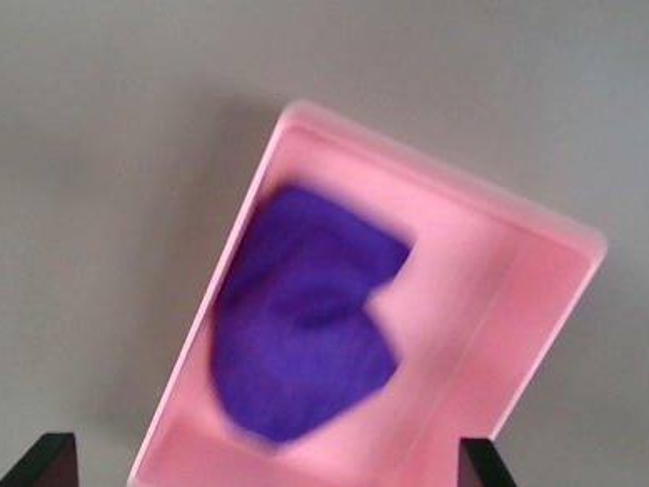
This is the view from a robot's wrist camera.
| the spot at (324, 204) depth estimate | 52 centimetres. |
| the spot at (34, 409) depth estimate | 59 centimetres. |
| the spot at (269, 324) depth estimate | 52 centimetres. |
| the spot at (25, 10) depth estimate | 49 centimetres. |
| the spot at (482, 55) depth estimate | 50 centimetres. |
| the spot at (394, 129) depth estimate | 52 centimetres. |
